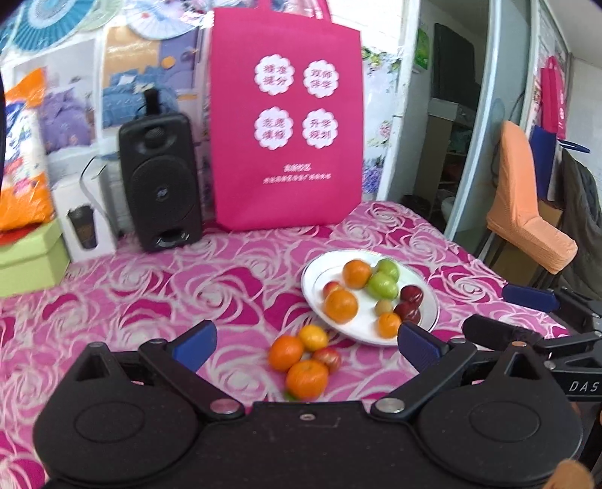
Where along the depth axis is pixel (229,174), counting from the camera?
42.8 centimetres.

I need to know which of pixel (380,248) and pixel (388,365) is farther from the camera.
Pixel (380,248).

Which is the closer of the two, pixel (230,67) or pixel (430,209)?
Pixel (230,67).

How far does the camera sit from pixel (453,194)?
204.7 centimetres.

How far is pixel (195,164) from where the picture was taken?
40.2 centimetres.

Find the real distance, not the image one, between pixel (230,67) and pixel (388,365).
47.4 centimetres.

